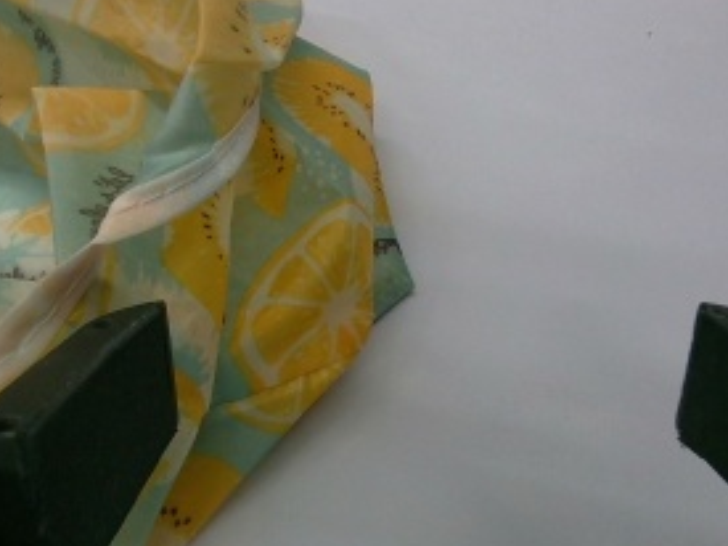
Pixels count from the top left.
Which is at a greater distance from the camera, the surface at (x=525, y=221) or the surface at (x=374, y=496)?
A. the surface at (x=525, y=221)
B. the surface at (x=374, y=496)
A
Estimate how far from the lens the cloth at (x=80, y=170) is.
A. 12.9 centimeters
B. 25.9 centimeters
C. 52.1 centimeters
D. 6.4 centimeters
A
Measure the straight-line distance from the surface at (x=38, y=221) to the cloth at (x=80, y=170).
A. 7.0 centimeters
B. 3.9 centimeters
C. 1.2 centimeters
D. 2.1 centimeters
A
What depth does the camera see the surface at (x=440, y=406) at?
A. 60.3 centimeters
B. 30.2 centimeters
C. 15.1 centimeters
C
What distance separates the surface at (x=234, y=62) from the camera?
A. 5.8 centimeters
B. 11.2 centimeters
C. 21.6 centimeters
B
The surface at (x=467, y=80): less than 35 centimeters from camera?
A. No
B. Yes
B
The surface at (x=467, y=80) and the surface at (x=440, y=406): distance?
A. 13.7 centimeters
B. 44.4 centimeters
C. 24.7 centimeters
A
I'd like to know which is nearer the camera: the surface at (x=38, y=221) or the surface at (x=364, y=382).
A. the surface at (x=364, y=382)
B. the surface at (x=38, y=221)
A
